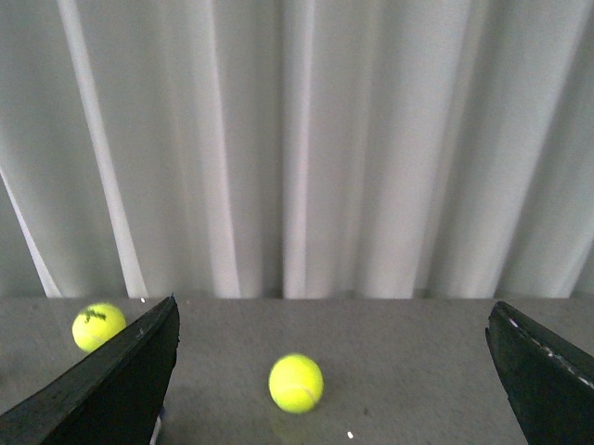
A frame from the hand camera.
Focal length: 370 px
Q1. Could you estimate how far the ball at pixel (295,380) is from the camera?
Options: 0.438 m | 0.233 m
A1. 0.438 m

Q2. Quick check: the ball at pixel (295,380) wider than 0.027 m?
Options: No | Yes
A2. Yes

